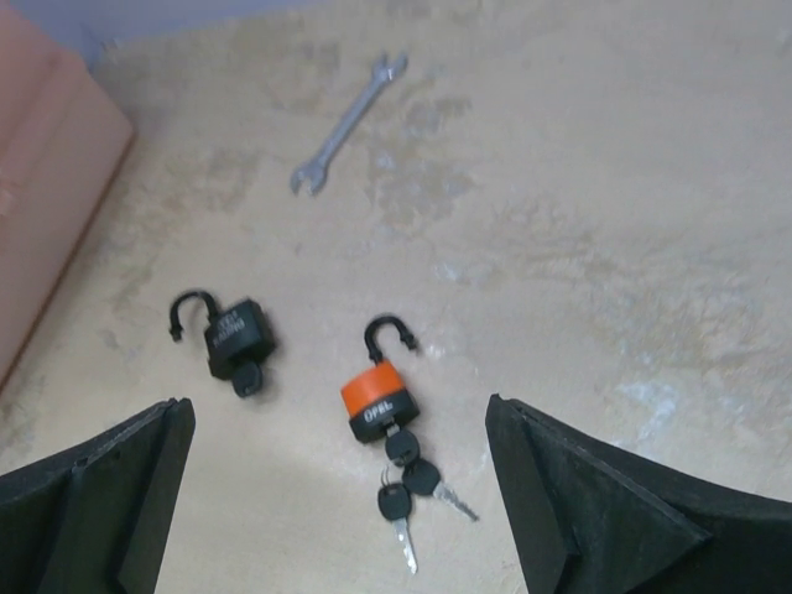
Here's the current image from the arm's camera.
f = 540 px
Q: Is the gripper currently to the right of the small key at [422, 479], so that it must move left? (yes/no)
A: No
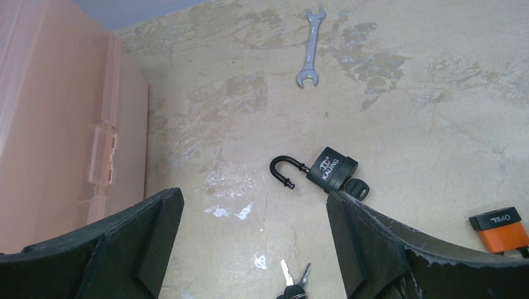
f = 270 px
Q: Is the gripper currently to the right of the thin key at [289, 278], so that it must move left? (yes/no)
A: No
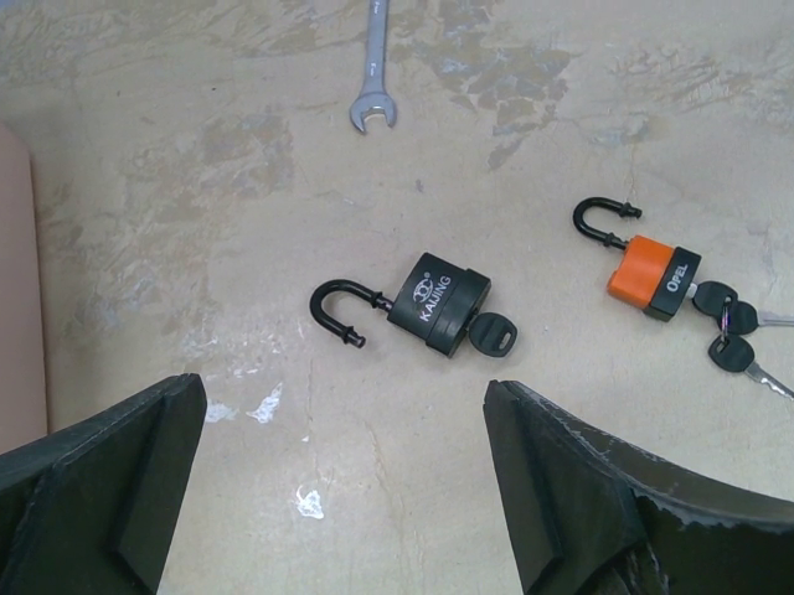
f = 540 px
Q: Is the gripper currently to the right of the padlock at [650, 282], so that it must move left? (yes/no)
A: No
